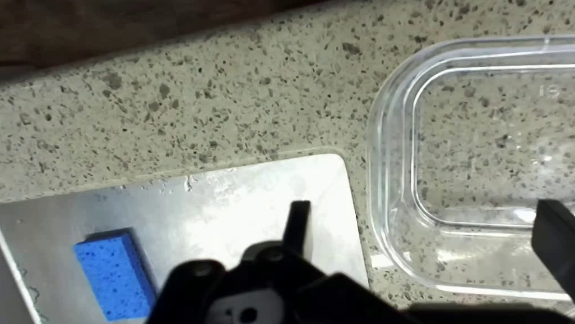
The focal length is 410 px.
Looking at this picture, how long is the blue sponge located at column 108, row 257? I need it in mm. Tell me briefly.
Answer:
It's about 115 millimetres long.
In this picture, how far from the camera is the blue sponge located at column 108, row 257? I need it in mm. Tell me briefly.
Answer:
About 518 millimetres.
